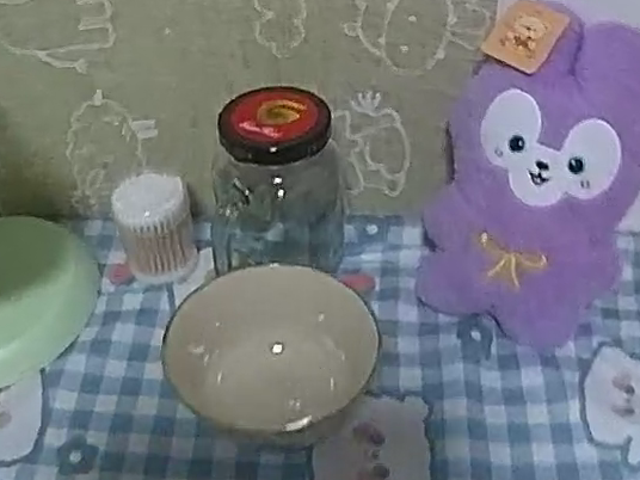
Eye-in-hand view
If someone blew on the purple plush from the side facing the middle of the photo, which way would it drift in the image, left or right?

right

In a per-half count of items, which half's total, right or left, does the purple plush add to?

right

